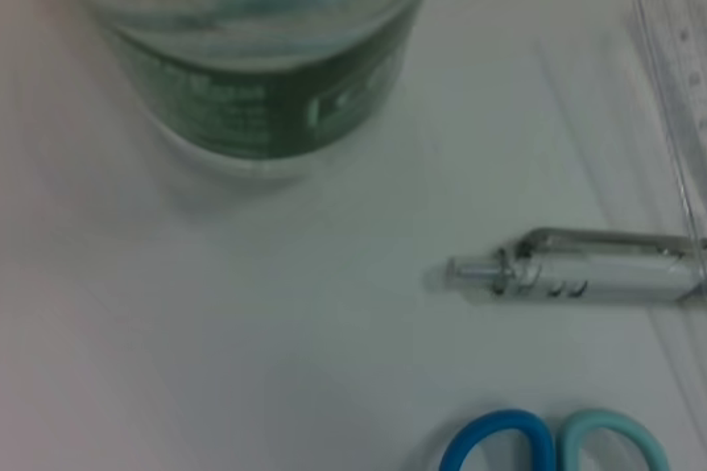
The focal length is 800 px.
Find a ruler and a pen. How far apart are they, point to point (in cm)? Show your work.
Ruler: at (706, 33), depth ≈ 18.8 cm
Pen: at (553, 264), depth ≈ 18.3 cm
Offset across the image ≈ 6.5 cm
Depth offset = 18.8 - 18.3 = 0.5 cm
Distance = √(offset across the image² + depth offset²) = √(6.5² + 0.5²) = 6.5 cm
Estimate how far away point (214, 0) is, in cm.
9.6
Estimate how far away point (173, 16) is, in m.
0.100
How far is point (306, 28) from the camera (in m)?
0.105
